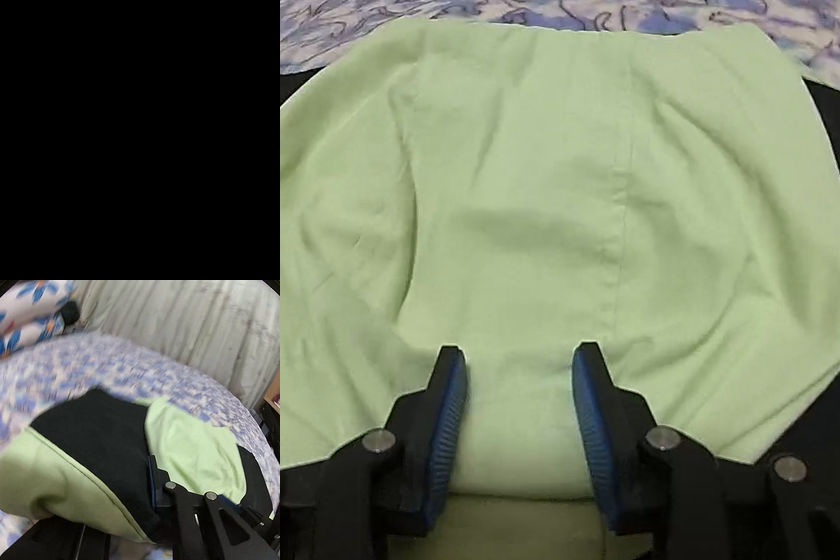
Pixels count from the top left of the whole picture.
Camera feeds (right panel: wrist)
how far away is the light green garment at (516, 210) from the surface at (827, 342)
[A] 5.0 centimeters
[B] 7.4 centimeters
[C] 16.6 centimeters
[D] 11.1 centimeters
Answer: [D] 11.1 centimeters
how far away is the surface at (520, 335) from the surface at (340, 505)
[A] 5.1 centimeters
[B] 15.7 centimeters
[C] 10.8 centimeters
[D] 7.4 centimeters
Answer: [D] 7.4 centimeters
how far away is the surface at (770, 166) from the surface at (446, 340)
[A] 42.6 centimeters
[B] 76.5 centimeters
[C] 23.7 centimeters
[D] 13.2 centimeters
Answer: [D] 13.2 centimeters
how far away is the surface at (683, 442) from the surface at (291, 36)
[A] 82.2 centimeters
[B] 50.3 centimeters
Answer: [B] 50.3 centimeters
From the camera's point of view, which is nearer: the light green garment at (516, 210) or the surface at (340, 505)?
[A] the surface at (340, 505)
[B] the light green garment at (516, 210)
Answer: [A] the surface at (340, 505)
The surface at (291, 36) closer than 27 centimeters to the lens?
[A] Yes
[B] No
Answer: [B] No
